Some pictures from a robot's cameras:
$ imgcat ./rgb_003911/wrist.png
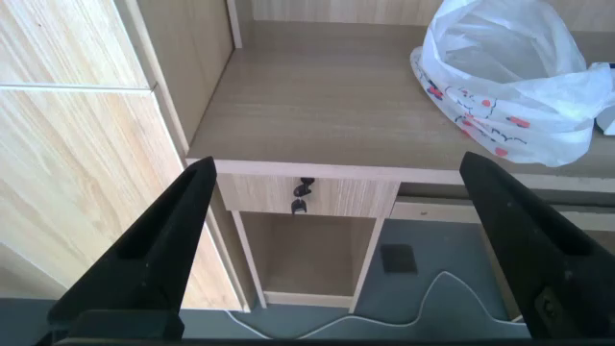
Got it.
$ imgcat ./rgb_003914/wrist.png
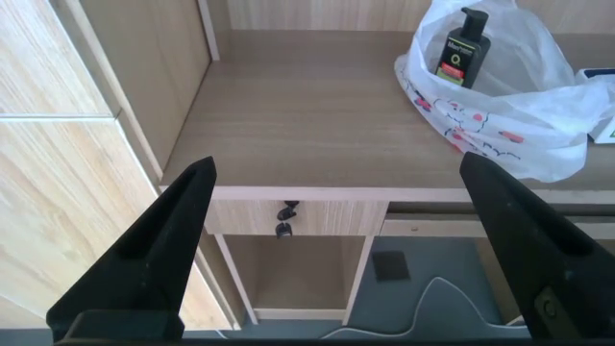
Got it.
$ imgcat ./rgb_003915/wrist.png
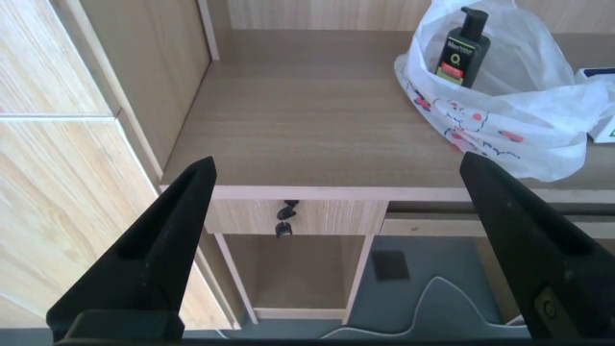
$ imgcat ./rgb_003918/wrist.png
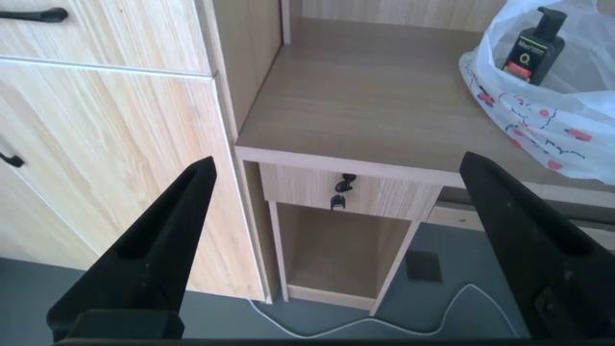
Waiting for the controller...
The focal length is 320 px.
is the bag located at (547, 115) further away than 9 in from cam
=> yep
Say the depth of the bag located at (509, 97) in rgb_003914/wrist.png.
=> 15.4 in
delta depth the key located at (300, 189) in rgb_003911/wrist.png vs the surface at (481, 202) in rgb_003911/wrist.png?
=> 14.9 in
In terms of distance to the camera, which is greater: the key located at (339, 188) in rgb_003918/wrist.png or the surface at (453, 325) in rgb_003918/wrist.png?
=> the surface at (453, 325) in rgb_003918/wrist.png
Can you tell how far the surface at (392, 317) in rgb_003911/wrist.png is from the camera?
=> 40.1 in
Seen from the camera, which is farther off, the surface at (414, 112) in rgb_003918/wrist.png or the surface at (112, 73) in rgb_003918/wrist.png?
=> the surface at (414, 112) in rgb_003918/wrist.png
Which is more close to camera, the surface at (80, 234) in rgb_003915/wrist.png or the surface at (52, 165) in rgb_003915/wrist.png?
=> the surface at (52, 165) in rgb_003915/wrist.png
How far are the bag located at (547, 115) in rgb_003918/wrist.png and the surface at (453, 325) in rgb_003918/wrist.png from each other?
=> 31.9 in
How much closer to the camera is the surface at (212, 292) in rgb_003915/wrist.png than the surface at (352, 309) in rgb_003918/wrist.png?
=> 12.4 in
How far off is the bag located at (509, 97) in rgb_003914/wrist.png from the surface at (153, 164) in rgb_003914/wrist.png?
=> 18.5 in
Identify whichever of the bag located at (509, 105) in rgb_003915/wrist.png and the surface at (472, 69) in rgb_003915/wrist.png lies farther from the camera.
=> the surface at (472, 69) in rgb_003915/wrist.png
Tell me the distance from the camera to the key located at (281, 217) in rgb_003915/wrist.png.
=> 18.2 in
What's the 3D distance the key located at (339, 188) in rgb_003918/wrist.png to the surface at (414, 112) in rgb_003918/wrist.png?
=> 7.4 in
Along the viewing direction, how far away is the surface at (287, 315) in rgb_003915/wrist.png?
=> 37.7 in
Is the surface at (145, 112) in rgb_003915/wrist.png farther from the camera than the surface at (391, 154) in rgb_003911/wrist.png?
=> nope
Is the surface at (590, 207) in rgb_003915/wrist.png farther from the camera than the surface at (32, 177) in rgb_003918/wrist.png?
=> nope
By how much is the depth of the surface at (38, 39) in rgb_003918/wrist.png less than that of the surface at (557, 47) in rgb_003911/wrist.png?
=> 4.6 in
